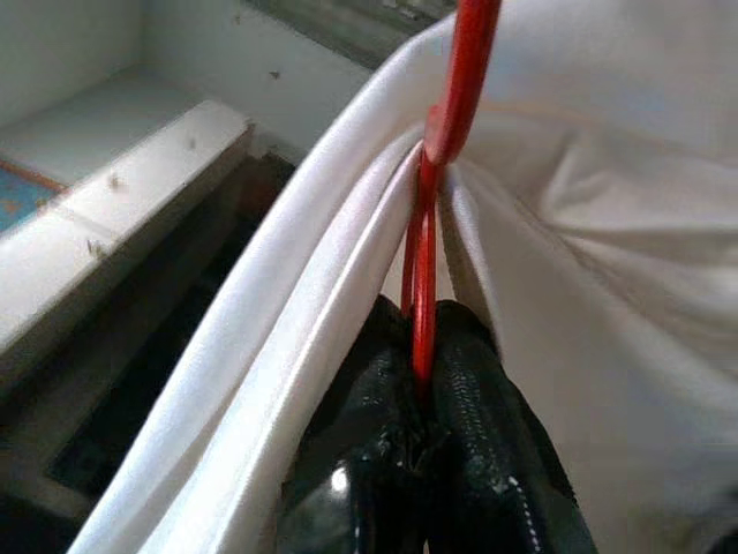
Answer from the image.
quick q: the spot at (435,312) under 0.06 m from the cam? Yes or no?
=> no
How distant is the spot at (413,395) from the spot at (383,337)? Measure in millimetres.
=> 11 mm
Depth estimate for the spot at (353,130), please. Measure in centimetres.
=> 10 cm
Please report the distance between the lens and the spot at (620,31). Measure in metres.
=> 0.11 m
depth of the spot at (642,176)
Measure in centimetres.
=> 13 cm
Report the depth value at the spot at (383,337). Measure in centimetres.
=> 7 cm
